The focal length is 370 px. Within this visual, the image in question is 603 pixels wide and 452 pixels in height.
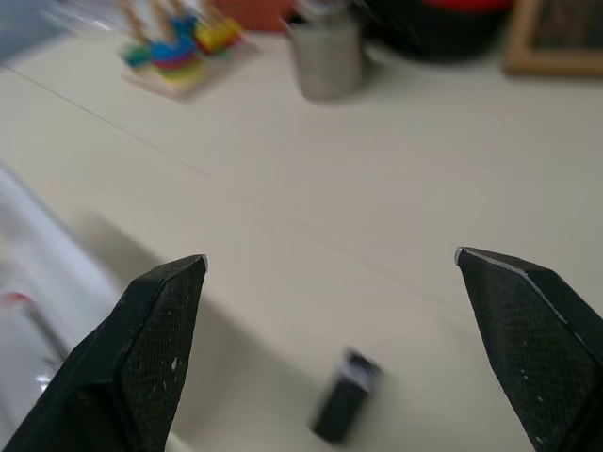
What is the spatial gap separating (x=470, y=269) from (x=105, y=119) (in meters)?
0.48

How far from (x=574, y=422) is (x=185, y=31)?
0.49 meters

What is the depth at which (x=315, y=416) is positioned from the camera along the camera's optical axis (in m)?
0.17

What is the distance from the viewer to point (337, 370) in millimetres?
190

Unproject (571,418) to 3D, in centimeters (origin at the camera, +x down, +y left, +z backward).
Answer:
(3.2, -4.6, -6.1)

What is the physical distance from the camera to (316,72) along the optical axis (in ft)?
1.19

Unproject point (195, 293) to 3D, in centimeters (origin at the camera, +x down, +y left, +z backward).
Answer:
(1.7, 2.6, -9.6)

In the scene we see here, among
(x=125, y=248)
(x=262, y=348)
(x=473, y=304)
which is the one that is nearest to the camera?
(x=473, y=304)

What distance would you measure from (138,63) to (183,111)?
9.9cm

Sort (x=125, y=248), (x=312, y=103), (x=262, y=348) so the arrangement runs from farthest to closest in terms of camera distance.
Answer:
(x=312, y=103), (x=125, y=248), (x=262, y=348)

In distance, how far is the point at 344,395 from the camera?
0.17 meters

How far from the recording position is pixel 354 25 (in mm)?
332

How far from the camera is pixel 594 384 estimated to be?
5.6 cm

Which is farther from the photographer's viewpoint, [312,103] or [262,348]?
[312,103]

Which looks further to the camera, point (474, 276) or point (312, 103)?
point (312, 103)

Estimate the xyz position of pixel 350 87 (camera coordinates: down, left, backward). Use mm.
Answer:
(-141, -53, -367)

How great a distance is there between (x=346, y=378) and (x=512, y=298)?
0.390 feet

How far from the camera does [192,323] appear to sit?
0.09 metres

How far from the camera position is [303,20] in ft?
1.10

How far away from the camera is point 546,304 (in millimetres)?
66

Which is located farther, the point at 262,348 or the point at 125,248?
the point at 125,248

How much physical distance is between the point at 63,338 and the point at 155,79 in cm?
34.3

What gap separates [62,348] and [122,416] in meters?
0.21
